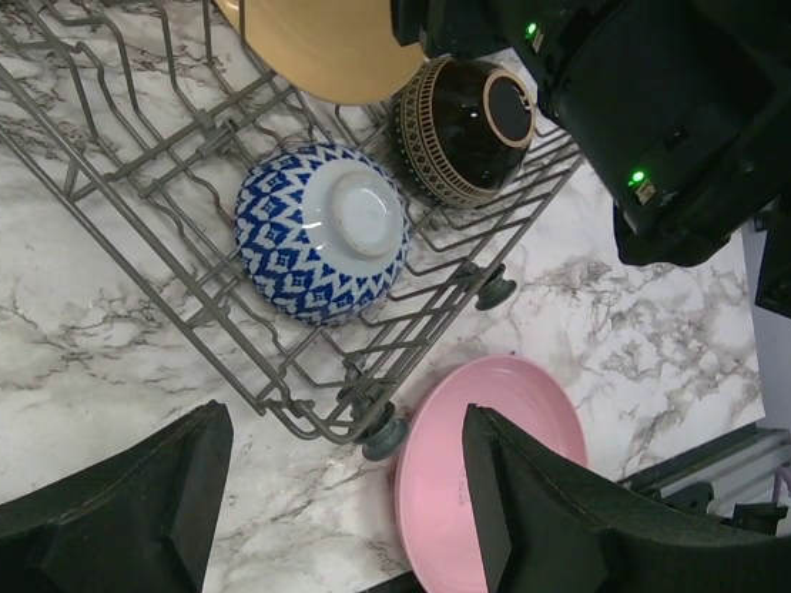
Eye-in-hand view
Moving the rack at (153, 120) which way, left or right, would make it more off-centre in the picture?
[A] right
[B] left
B

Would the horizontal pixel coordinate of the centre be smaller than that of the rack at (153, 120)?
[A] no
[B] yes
A

